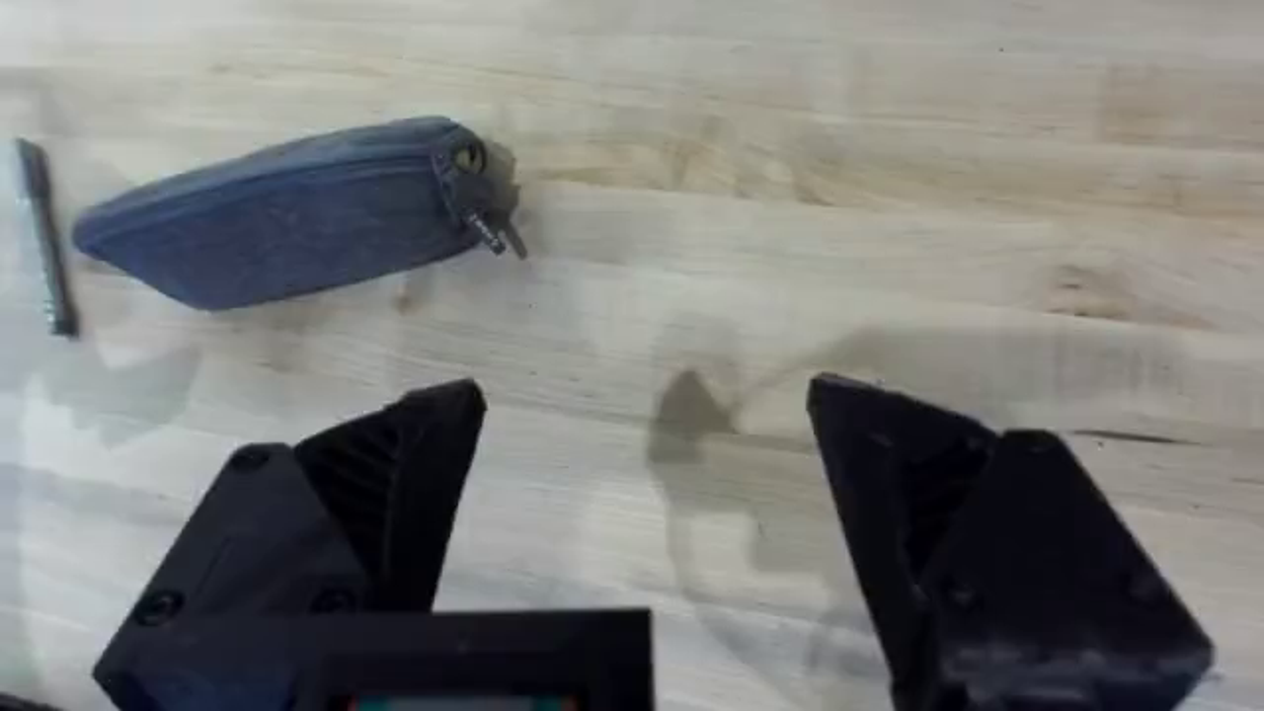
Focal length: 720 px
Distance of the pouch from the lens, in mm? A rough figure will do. about 378 millimetres
